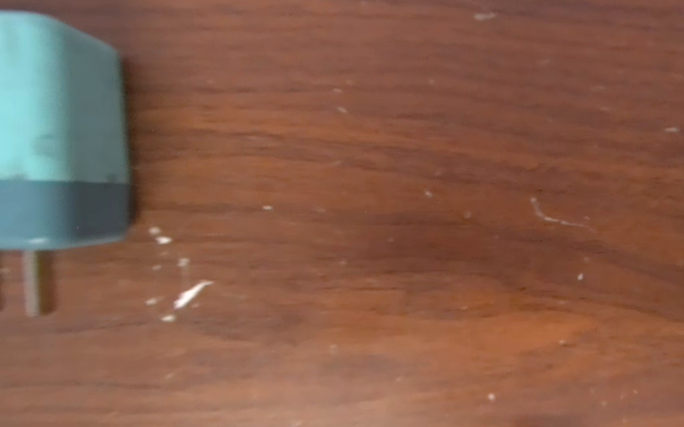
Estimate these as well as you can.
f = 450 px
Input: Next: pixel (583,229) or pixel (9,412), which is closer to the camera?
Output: Pixel (583,229)
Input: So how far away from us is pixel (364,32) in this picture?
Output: 12.3 cm
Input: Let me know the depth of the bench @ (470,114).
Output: 12.0 cm
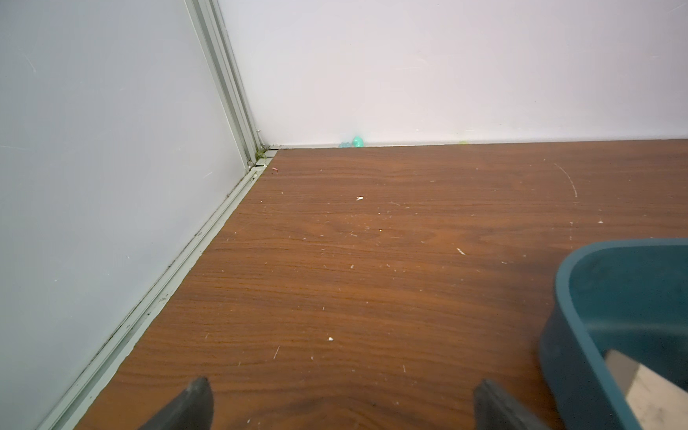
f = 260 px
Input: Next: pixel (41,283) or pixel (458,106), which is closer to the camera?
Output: Pixel (41,283)
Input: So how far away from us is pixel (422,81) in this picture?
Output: 38.9 cm
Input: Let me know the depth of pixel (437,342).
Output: 19.5 cm
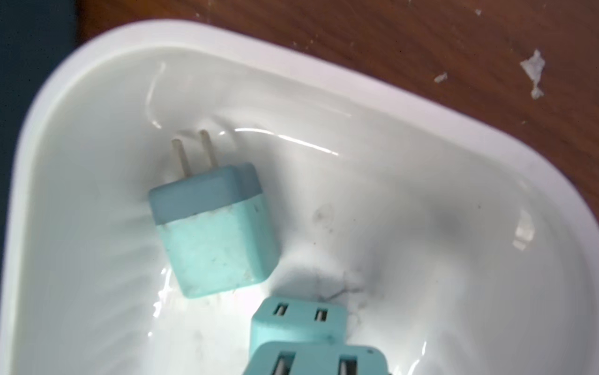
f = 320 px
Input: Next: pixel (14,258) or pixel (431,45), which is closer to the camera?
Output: Pixel (14,258)
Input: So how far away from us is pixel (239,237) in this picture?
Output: 12.4 cm
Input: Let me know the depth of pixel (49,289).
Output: 10.9 cm
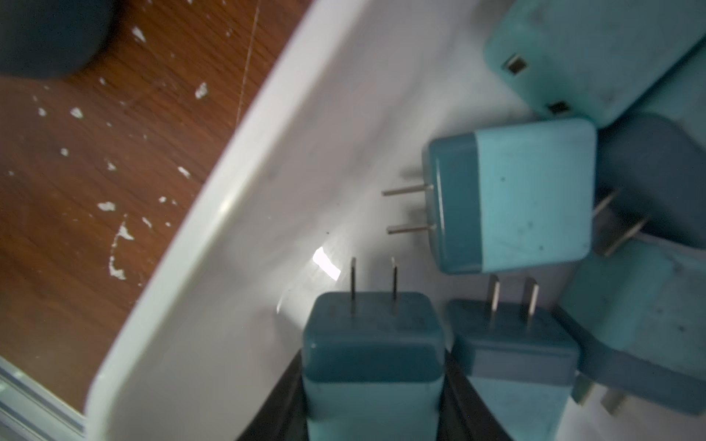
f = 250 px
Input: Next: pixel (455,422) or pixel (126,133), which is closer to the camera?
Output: Pixel (455,422)
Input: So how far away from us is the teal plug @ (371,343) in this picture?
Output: 6.7 cm
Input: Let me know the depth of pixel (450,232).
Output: 7.1 cm
